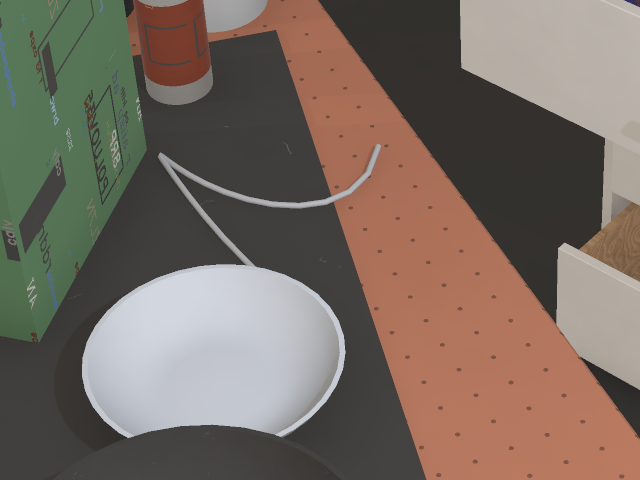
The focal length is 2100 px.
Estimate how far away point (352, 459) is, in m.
1.098
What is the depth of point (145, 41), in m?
1.298
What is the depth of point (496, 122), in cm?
270.0
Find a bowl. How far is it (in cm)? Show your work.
Location: (214, 353)
Edges: (85, 351), (344, 351)
Span in pixels = 344 − 85 = 259 px
Actual span ≈ 14.0 cm
Depth = focal length × actual span ÷ span in pixels = 2100 × 14.0 ÷ 259 = 113.5 cm
